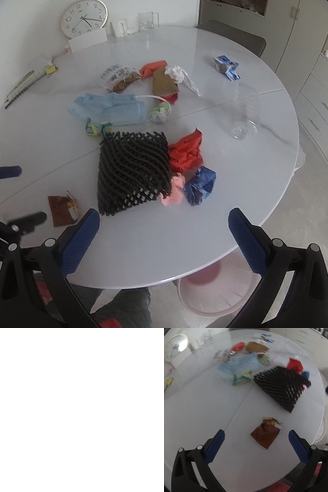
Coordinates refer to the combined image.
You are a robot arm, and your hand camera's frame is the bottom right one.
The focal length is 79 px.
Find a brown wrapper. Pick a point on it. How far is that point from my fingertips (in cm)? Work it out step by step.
Where the fingertips would meet: at (256, 430), depth ≈ 13.1 cm
Brown wrapper: at (265, 434), depth ≈ 15.8 cm
Forward = object depth - fingertip depth = 15.8 - 13.1 = 2.7 cm
Right of the fingertips ≈ 2.0 cm
Down from the fingertips ≈ 1.6 cm
Straight-line distance = sqrt(forward^2 + right^2 + down^2) = sqrt(2.7^2 + 2.0^2 + 1.6^2) = 3.7 cm
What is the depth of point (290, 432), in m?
0.10
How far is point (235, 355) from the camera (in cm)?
27.4
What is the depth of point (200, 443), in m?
0.15
